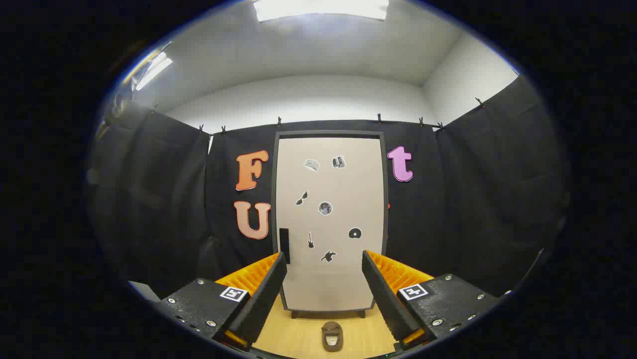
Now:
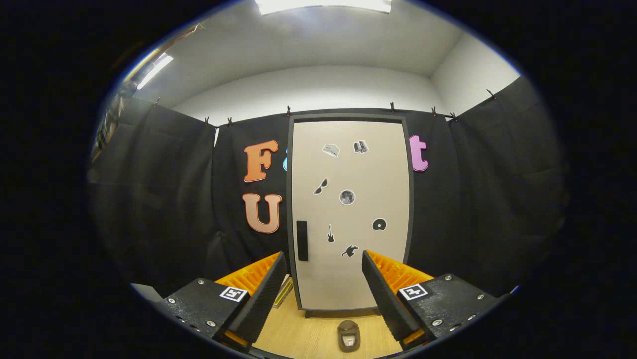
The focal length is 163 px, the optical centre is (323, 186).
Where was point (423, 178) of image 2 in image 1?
[407, 188]
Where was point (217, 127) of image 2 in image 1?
[211, 135]
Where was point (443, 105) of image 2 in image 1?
[432, 114]
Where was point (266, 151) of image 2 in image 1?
[257, 161]
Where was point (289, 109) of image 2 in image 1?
[280, 120]
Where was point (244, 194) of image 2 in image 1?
[235, 201]
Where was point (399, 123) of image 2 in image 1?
[377, 138]
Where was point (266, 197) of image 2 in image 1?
[256, 205]
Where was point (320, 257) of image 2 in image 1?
[302, 261]
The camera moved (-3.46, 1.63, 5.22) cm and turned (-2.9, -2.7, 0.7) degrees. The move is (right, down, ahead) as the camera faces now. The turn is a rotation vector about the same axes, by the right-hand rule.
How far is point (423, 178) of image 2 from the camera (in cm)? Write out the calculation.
Match in image 1: (407, 188)
Lens distortion: too large to triangulate
Depth by eye ≈ 93.1 cm
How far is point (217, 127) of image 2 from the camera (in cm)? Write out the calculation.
Match in image 1: (211, 135)
Lens distortion: too large to triangulate
Depth by eye ≈ 115.4 cm
